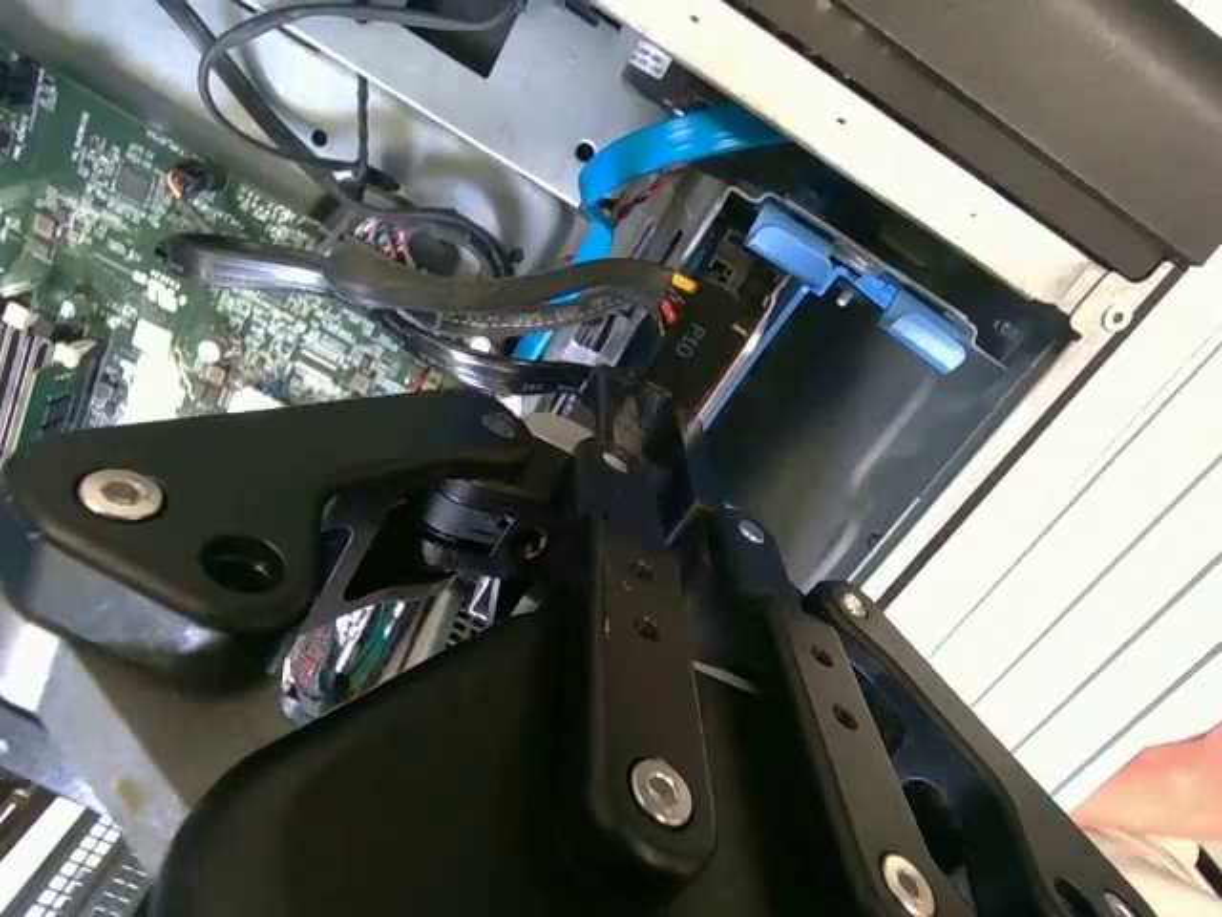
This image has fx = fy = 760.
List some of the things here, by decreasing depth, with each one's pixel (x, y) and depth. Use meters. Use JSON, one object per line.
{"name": "green circuit board", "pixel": [90, 306], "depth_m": 0.291}
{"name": "blue flat cable", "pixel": [646, 151], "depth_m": 0.132}

